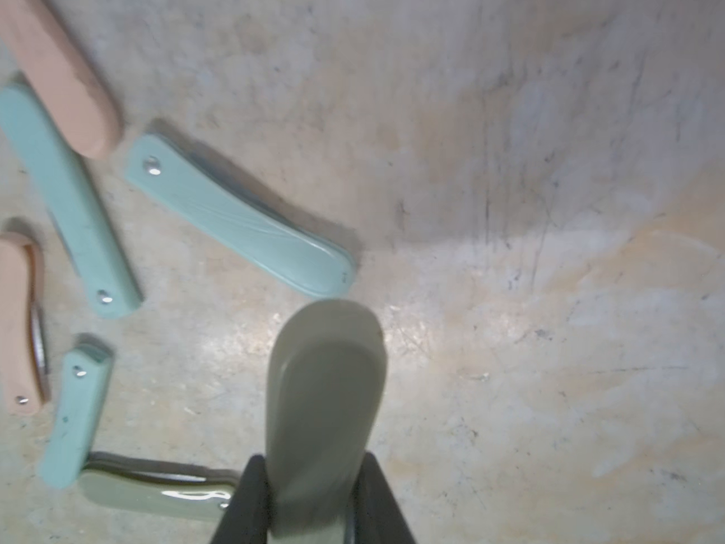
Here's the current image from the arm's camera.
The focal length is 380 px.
Before I do anything, I need to know how wide the teal knife at (50, 161) is. Report lengths in millimeters. Roughly is fine. Leave out the unit.
21

Can you tell how far the teal knife at (50, 161) is from the camera (millimeters)? Roughly is fine. Leave out the unit.
156

